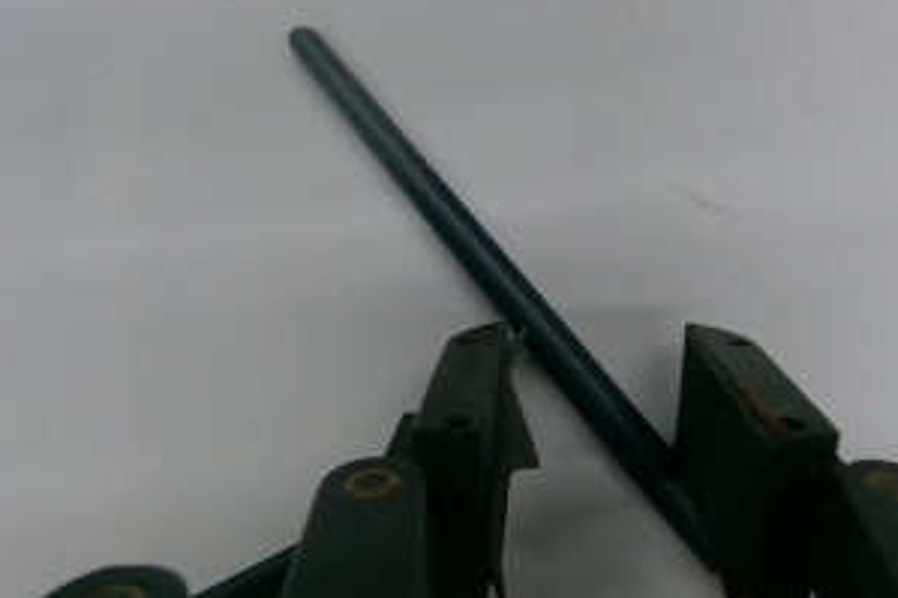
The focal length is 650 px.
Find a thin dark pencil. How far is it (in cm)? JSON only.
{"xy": [500, 280], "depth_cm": 10.7}
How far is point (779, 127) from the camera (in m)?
0.110
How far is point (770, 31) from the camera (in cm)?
11.0
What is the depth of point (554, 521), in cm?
11.0
